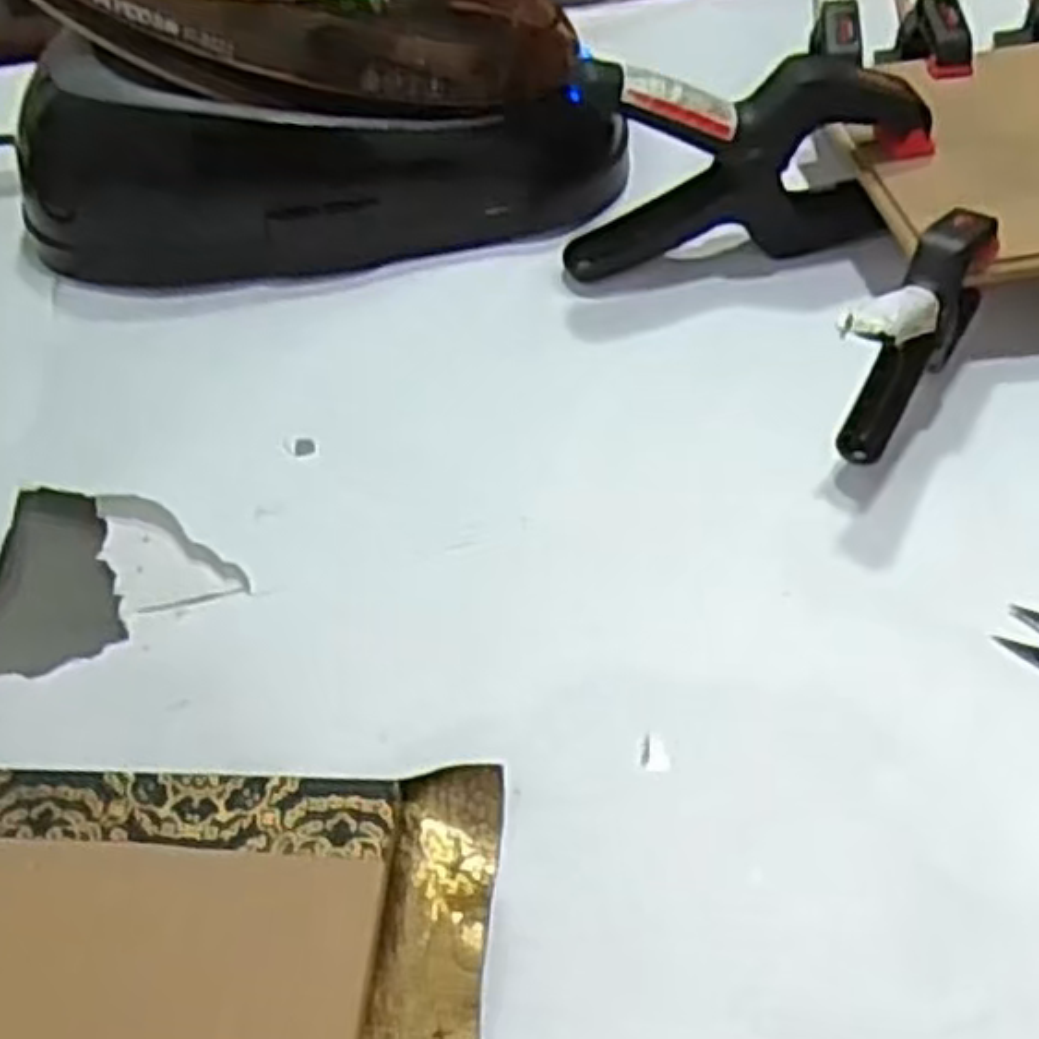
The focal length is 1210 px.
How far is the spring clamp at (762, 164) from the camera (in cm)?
54.4
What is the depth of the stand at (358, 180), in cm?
58.7
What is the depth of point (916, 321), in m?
0.46
